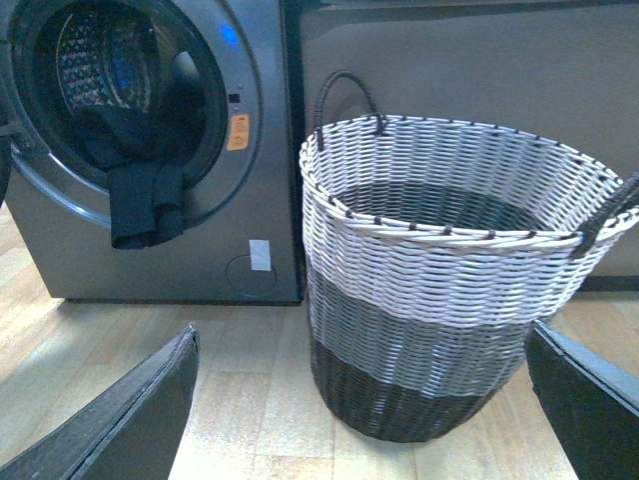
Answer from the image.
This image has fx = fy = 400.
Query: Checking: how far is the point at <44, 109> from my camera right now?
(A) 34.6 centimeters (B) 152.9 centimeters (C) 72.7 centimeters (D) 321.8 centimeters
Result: C
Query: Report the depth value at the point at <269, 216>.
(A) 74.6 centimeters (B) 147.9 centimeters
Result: A
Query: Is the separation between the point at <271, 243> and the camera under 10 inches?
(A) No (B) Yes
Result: A
